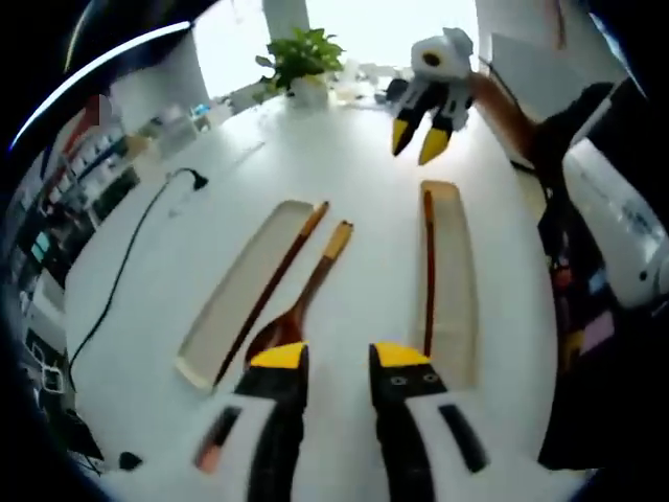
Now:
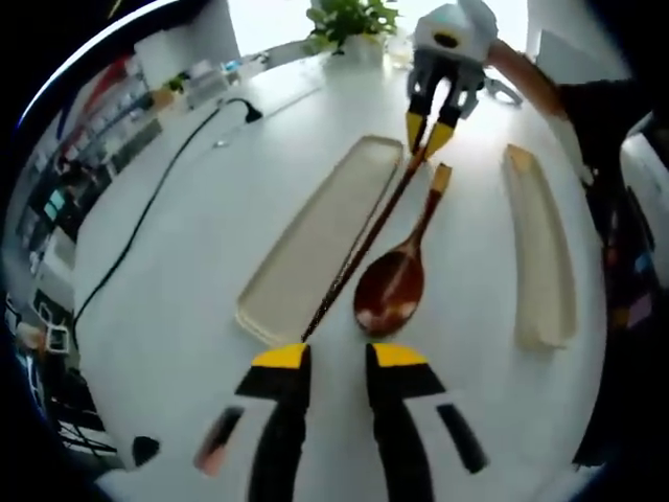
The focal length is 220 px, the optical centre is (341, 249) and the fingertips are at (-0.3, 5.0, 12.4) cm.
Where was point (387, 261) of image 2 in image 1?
[267, 330]
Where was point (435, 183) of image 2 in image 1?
[329, 247]
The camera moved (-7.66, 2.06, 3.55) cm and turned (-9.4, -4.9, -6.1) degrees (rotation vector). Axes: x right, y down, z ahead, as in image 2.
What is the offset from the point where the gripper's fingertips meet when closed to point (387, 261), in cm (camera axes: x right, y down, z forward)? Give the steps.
In image 1: (267, 330)
Lens distortion: too large to triangulate
Depth ≈ 14.0 cm
Right of the camera = (x − centre x) × depth / focal length = (387 − 341) × 14.0 / 220 = 2.9 cm
Down from the camera = (y − centre y) × depth / focal length = (261 − 249) × 14.0 / 220 = 0.8 cm
From the fingertips = (right, down, depth) − fingertips = (2.9, 0.8, 14.0) − (-0.3, 5.0, 12.4) = (3.2, -4.2, 1.6) cm
Between the fingers? no
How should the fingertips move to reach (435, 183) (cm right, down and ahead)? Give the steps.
In image 1: (329, 247)
Lens distortion: too large to triangulate
Depth ≈ 18.4 cm
Right of the camera ≈ 8.8 cm
Down from the camera ≈ -6.1 cm
From the fingertips = (right, down, depth) − fingertips = (8.8, -6.1, 18.4) − (-0.3, 5.0, 12.4) = (9.1, -11.1, 6.0) cm
Between the fingers? no
